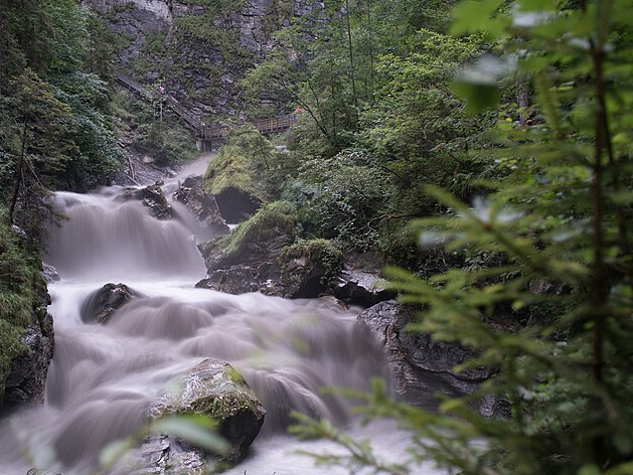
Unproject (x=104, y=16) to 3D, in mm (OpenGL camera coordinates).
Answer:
(-17906, 18604, -36424)

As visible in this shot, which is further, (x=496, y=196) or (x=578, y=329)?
(x=578, y=329)

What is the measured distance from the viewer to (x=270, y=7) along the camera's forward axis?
38221 mm

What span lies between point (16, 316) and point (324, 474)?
4.65 metres

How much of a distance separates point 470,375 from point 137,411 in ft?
16.4

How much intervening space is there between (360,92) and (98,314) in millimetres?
9324

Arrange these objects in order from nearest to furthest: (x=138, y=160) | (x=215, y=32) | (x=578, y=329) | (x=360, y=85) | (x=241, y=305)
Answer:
(x=578, y=329) < (x=241, y=305) < (x=360, y=85) < (x=138, y=160) < (x=215, y=32)

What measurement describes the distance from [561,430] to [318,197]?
9.33m

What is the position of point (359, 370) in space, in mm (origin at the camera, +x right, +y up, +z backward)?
(770, -2430, -8227)

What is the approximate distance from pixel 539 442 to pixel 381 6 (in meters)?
15.7

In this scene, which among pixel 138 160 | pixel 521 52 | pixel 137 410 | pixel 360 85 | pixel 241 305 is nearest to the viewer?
pixel 521 52

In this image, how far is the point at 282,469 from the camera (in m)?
5.34

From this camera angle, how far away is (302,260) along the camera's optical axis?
1010 centimetres

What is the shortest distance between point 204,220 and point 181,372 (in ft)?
36.5

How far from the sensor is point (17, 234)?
23.6 feet

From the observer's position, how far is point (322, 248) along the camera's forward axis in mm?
9842

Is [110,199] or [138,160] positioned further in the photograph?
[138,160]

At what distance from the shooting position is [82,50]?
17098 mm

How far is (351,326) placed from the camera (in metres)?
8.65

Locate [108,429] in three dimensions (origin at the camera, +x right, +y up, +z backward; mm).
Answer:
(-2695, -2476, -5580)

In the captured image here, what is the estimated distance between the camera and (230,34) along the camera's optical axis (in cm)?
3706

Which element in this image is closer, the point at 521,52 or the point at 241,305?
the point at 521,52

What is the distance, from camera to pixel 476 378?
719cm
